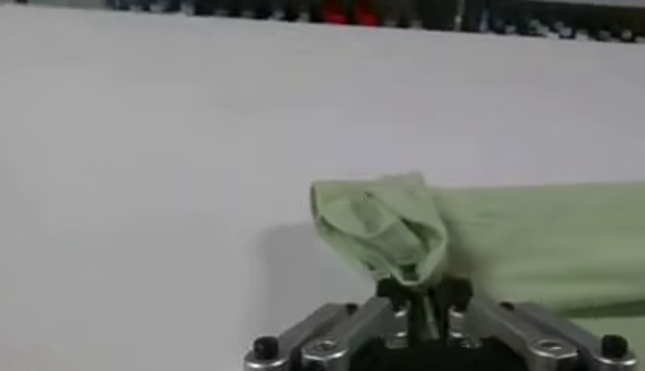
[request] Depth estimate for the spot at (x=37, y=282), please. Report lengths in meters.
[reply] 0.25m
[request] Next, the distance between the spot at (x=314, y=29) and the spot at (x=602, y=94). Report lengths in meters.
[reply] 0.29m
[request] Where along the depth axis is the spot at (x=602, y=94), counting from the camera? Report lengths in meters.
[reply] 0.44m
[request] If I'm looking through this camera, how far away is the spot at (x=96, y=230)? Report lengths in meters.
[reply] 0.28m
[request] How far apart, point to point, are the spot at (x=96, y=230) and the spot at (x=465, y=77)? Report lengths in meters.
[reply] 0.33m
